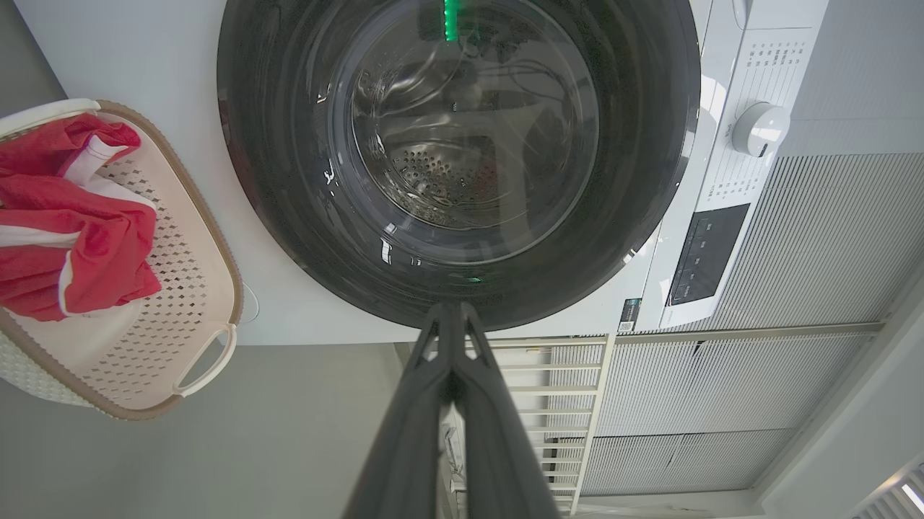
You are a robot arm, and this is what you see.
Q1. Give the position of the white dial in the camera frame (x right, y down, z forward), in centimetres.
A1. [30.7, -15.8, 35.4]

